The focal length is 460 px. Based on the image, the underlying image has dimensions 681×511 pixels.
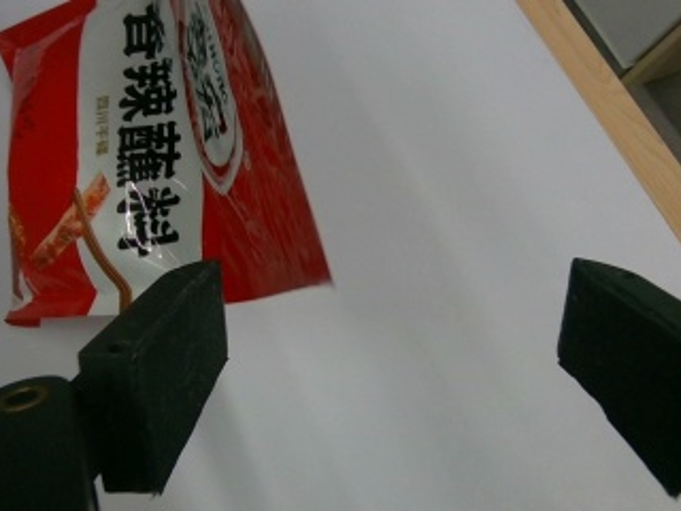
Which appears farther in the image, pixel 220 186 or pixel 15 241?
pixel 15 241

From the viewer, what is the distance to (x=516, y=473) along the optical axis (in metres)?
0.247

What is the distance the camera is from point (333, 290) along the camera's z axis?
0.259 metres

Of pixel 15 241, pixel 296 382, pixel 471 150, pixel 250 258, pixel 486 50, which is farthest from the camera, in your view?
pixel 486 50

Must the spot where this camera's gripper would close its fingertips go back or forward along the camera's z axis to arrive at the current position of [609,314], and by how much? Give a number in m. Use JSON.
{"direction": "back", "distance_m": 0.031}

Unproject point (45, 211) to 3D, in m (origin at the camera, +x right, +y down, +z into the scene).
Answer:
(-0.122, -0.018, 0.194)

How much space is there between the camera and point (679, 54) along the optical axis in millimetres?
1316

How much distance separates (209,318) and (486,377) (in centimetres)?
21.3

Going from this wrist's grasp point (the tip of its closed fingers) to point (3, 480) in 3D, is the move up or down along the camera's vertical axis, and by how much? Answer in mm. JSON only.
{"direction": "down", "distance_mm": 17}

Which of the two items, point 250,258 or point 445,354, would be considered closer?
point 250,258

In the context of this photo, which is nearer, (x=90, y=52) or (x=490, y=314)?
(x=90, y=52)

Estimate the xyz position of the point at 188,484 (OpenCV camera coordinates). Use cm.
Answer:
(-6.8, 10.3, 21.0)

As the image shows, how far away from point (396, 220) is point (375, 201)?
18 millimetres

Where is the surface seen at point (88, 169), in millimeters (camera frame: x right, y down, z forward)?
(-103, -35, 192)

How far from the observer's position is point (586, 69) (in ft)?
1.367

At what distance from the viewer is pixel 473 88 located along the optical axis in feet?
1.130

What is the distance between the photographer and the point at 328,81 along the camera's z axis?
0.312 m

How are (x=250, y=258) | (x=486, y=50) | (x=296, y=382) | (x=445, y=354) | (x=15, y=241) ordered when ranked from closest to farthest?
(x=250, y=258) → (x=15, y=241) → (x=296, y=382) → (x=445, y=354) → (x=486, y=50)

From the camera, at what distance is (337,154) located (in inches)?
11.54

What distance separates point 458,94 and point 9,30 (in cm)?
27.5

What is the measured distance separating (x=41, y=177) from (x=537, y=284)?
27.6cm

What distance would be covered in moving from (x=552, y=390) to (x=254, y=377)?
17.4 cm

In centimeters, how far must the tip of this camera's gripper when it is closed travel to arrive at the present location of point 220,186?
8.0

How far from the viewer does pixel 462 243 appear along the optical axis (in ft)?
0.957

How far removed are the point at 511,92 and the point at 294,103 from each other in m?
0.173

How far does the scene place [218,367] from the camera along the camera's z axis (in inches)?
3.66

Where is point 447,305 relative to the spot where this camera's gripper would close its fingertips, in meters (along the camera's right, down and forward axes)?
(0.052, 0.023, 0.161)
